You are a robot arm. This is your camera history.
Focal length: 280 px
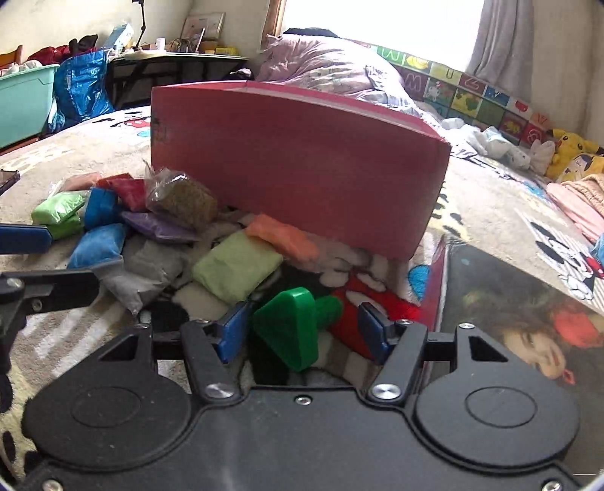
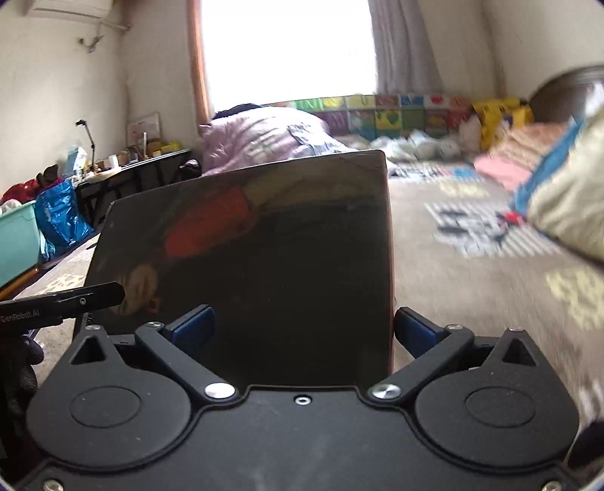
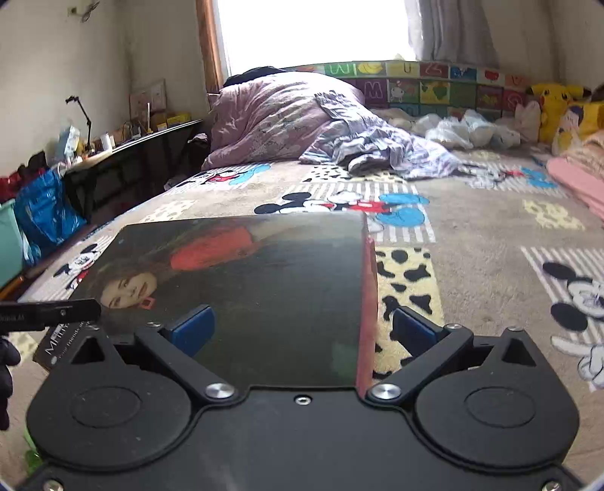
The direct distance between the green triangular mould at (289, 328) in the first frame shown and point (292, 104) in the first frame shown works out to 6 inches.
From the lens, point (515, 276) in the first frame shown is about 7 inches away.
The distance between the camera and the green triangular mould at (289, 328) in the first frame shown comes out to 5 inches.
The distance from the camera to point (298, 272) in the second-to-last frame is 6 inches.
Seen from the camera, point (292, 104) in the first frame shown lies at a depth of 7 inches.
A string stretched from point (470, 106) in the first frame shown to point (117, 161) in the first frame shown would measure 69 inches.
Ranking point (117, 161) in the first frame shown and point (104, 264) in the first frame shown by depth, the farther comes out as point (117, 161) in the first frame shown.
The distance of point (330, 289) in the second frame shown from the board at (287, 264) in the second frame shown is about 1 inch.
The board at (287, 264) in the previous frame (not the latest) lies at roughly 6 inches from the camera.
